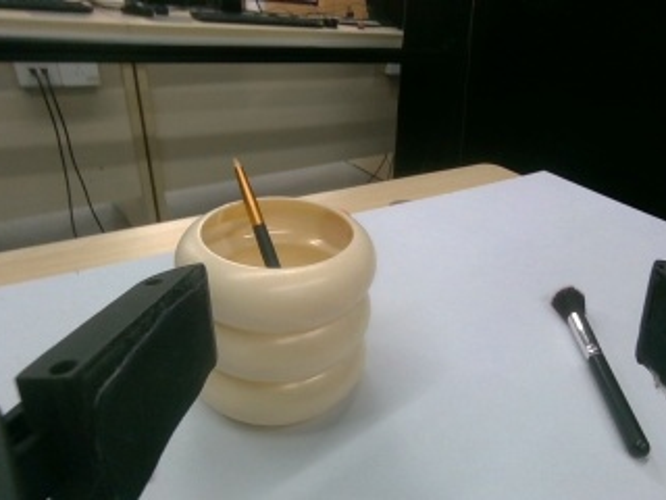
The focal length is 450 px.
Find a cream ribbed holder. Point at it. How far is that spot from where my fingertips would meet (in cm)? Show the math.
Where the fingertips would meet: at (419, 280), depth ≈ 11.4 cm
Cream ribbed holder: at (277, 307), depth ≈ 20.2 cm
Forward = object depth - fingertip depth = 20.2 - 11.4 = 8.8 cm
Right of the fingertips ≈ -5.6 cm
Down from the fingertips ≈ 1.8 cm
Straight-line distance = √(forward² + right² + down²) = √(8.8² + (-5.6)² + 1.8²) = 10.6 cm
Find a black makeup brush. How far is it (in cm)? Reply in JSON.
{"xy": [598, 369], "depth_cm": 30.2}
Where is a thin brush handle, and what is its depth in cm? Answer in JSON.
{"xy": [254, 215], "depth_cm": 25.4}
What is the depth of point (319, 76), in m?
1.642
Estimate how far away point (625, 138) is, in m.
1.093
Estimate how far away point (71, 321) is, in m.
0.299
